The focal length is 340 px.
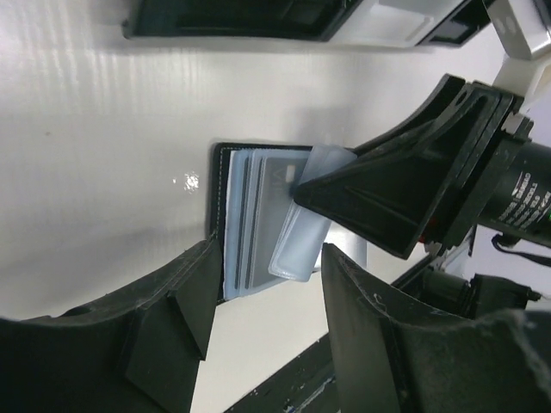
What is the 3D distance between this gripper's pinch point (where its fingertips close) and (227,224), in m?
0.060

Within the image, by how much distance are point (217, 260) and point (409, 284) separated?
1.368 ft

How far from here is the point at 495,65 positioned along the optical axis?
58.2 cm

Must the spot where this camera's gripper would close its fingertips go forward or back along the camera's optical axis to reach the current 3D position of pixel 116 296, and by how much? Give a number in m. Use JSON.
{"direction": "back", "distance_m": 0.066}

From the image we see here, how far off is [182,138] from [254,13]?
7.0 centimetres

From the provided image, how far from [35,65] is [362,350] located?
0.484ft

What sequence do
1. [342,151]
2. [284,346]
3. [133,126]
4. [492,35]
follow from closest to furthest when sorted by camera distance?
[133,126] → [342,151] → [284,346] → [492,35]

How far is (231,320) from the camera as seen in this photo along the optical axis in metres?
0.237

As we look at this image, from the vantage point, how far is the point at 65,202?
14.3cm

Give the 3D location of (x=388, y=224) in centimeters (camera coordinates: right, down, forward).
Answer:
(6.6, 0.9, 20.4)

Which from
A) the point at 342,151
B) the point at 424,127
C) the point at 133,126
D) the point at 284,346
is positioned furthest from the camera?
the point at 284,346

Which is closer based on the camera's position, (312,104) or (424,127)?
(424,127)

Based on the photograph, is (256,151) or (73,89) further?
(256,151)

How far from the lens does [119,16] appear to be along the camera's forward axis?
5.56 inches

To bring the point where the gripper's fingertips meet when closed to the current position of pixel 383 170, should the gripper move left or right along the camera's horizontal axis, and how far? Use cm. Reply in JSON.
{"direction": "right", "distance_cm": 6.6}

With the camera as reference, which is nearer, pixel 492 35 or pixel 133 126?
pixel 133 126

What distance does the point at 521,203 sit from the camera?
0.600ft

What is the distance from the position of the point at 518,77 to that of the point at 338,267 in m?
0.152

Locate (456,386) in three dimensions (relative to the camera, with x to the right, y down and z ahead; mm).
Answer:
(21, 21, 39)

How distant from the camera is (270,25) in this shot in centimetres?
15.8

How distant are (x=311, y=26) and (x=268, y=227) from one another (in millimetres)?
121

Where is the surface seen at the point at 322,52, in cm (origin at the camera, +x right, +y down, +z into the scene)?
(3.1, -11.4, 24.1)

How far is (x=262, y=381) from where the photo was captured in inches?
11.05

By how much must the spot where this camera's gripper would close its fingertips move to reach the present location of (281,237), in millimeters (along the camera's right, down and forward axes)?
(6, 3, 85)

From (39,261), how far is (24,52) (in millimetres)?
82

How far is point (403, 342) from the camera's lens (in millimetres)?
47

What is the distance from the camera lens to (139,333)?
0.066 metres
